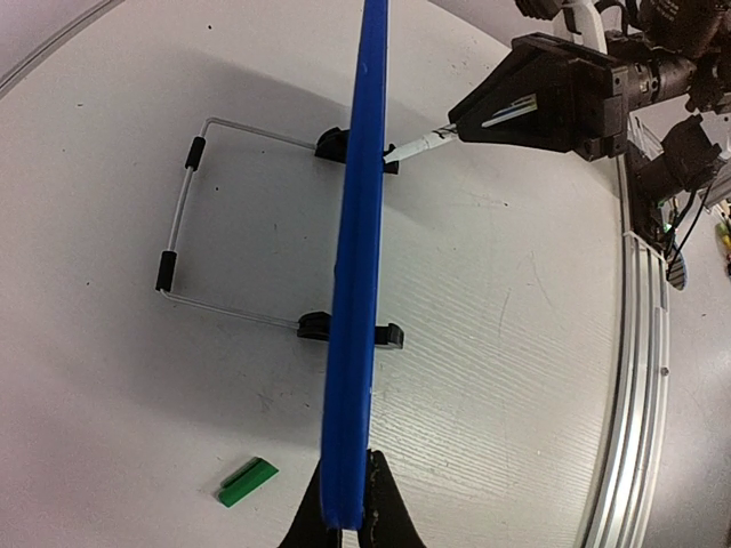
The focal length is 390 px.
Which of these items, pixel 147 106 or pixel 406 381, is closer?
pixel 406 381

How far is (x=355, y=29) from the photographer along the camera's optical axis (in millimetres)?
421

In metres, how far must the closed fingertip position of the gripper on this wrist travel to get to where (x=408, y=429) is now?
0.184

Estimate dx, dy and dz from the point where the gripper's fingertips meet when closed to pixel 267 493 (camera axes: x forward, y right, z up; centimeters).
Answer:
(12.5, -5.7, -9.5)

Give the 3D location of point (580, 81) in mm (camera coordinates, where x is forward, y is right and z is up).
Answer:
(194, 139, 115)

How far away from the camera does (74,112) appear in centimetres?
27.4

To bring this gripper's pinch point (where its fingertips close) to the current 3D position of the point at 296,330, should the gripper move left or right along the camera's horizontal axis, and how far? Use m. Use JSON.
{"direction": "left", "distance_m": 0.042}

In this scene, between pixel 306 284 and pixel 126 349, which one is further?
pixel 306 284

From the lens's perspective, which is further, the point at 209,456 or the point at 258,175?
the point at 258,175

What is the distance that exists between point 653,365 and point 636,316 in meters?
0.063

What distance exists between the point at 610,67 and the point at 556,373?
10.37 inches

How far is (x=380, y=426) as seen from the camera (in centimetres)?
25.7

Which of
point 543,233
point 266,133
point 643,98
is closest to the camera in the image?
point 643,98

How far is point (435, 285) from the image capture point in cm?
31.4

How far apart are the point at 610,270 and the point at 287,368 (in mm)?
385

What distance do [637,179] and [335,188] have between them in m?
0.474

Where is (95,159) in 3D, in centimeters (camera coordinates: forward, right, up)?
(26.5, -21.7, 9.0)

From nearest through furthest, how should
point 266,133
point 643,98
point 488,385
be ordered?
point 643,98 < point 488,385 < point 266,133

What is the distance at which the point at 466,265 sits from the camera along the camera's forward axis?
0.331 meters

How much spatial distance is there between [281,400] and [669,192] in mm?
560

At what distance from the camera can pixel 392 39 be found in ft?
1.427

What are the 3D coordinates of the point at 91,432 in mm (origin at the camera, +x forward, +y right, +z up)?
(197, -172, -107)

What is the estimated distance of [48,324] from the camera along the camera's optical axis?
0.693ft

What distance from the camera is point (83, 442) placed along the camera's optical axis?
0.631 ft

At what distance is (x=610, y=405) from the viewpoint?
1.067 ft

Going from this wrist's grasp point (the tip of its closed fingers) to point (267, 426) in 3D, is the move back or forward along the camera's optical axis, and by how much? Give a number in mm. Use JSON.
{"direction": "forward", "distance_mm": 142}

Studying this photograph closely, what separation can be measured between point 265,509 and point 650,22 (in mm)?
419
